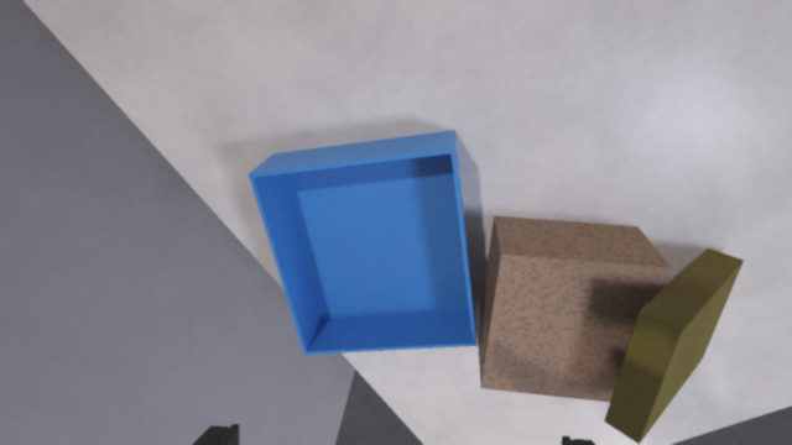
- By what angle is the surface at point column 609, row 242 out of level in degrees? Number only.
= 90
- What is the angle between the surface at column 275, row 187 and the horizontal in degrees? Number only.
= 90
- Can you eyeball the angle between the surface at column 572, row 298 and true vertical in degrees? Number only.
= 90
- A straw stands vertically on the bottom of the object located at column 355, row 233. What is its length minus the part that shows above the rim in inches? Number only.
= 1.8
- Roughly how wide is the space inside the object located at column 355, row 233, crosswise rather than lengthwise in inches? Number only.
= 5.4
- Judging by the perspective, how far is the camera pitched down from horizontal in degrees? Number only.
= 64
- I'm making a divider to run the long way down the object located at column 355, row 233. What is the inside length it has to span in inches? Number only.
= 6.1
